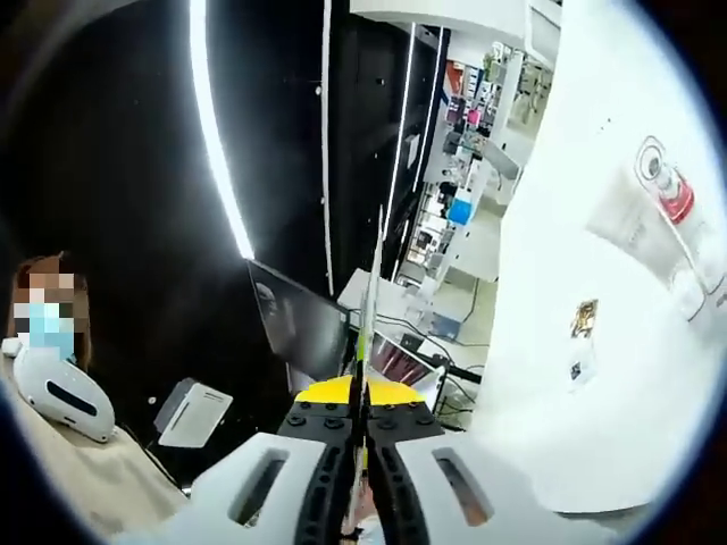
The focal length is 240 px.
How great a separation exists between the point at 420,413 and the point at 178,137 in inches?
79.61

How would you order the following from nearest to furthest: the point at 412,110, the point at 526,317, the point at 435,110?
1. the point at 526,317
2. the point at 412,110
3. the point at 435,110

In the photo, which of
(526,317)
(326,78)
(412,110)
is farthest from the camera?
(412,110)

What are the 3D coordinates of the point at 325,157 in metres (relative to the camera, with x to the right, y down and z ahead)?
(-0.439, -1.423, 2.698)

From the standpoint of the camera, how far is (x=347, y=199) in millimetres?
3594

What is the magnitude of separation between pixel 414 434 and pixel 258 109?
2353mm

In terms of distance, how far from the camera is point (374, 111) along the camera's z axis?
3097mm

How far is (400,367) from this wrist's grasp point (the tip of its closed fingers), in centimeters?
69.2

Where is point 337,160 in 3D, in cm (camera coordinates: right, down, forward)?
(-31.1, -150.4, 297.1)

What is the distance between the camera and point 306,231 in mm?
3105

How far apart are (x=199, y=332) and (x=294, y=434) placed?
259.4cm

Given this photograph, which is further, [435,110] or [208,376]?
[435,110]

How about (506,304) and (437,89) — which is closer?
(506,304)

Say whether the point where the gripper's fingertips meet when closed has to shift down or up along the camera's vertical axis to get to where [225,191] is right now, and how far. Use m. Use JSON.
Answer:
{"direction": "up", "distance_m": 0.650}

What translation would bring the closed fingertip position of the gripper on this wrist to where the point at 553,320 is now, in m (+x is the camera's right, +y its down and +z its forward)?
(0.376, 0.042, 0.231)

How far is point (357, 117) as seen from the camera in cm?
283.8

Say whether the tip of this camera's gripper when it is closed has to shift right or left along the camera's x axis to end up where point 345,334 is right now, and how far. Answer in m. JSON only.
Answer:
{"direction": "left", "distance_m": 0.052}

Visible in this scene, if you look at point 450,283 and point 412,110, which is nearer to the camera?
point 450,283

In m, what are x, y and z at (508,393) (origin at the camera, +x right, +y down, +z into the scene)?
(0.328, 0.270, 0.409)

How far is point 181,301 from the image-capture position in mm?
1710

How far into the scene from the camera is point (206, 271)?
1896 mm

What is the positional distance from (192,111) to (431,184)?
5.356 metres

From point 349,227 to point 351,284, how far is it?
4.601 ft

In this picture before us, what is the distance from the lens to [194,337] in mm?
1951

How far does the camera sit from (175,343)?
1724 mm

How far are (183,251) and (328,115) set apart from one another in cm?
215.3

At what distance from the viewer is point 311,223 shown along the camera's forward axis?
3.145 m
